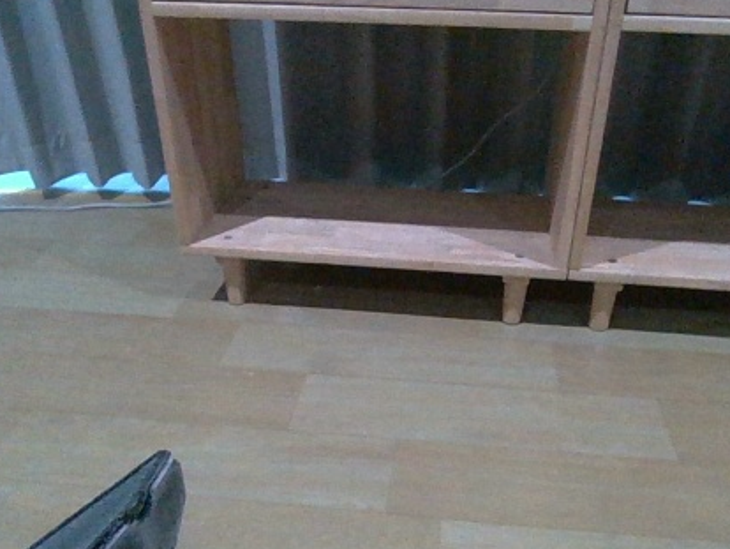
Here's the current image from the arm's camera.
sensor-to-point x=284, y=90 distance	138 cm
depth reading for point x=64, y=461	85 cm
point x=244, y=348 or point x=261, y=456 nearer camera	Point x=261, y=456
